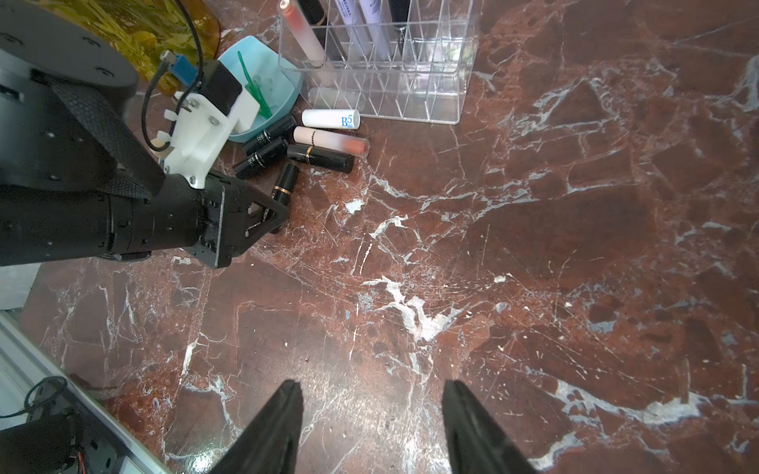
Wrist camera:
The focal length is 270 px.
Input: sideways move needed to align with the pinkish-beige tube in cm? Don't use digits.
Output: left three centimetres
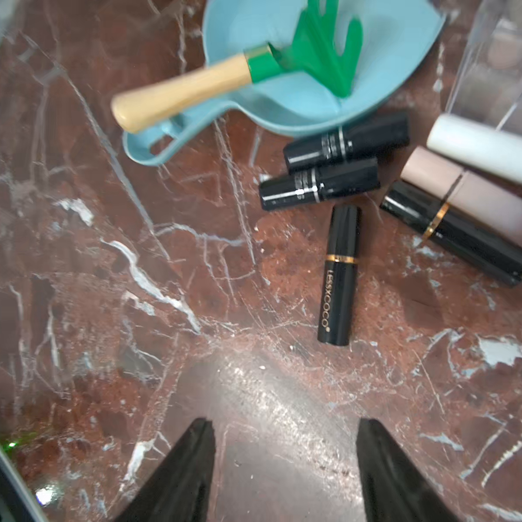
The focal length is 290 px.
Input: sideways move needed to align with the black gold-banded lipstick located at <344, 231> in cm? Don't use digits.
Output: right three centimetres
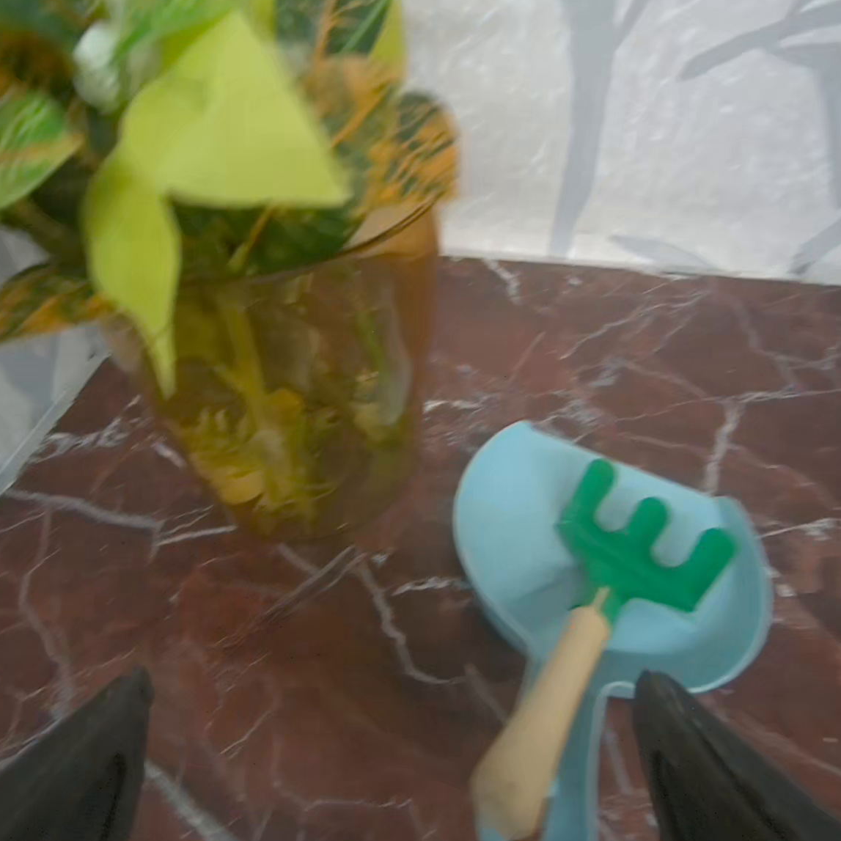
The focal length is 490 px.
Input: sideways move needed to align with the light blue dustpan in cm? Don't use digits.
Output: right eight centimetres
